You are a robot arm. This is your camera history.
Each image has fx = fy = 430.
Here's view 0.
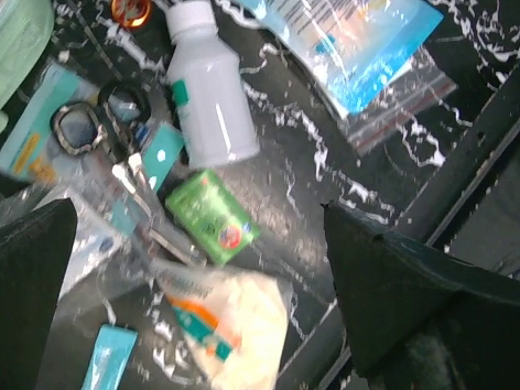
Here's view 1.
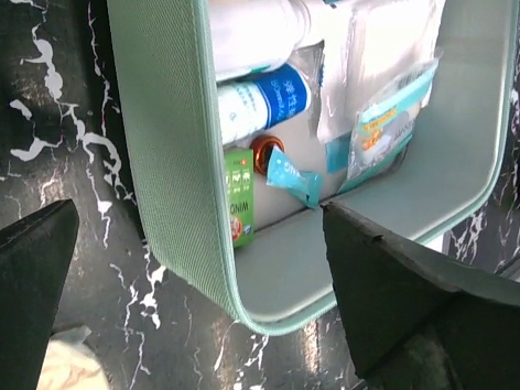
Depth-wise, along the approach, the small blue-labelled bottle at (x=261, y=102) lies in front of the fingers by 90 mm.
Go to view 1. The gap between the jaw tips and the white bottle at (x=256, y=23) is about 106 mm.
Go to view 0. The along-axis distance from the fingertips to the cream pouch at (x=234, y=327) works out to 15 mm.
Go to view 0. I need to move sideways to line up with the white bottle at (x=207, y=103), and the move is 4 mm right.
